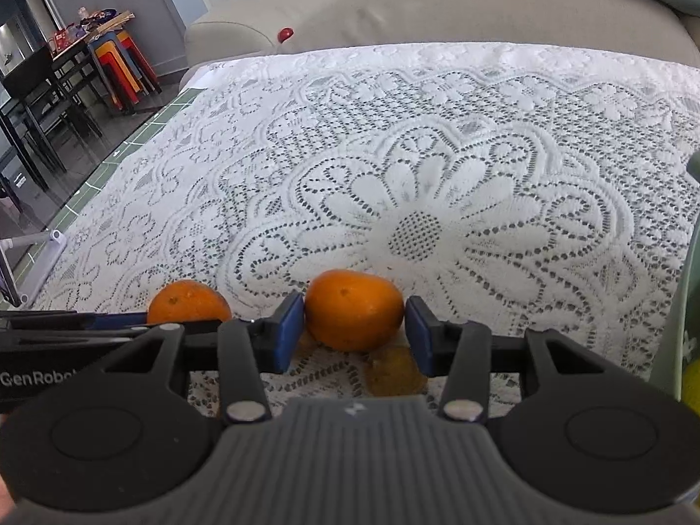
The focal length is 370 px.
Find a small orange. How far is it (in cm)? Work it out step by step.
Pixel: (354, 310)
Endpoints: (352, 351), (356, 272)
Size in pixels = √((356 − 352)² + (351 − 272)²) = 79 px
Real size ≈ 3.4 cm
Depth = focal length × real size / size in pixels = 370 × 3.4 / 79 = 15.9 cm
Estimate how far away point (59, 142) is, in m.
2.690
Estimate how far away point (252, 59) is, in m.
0.569
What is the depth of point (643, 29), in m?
0.322
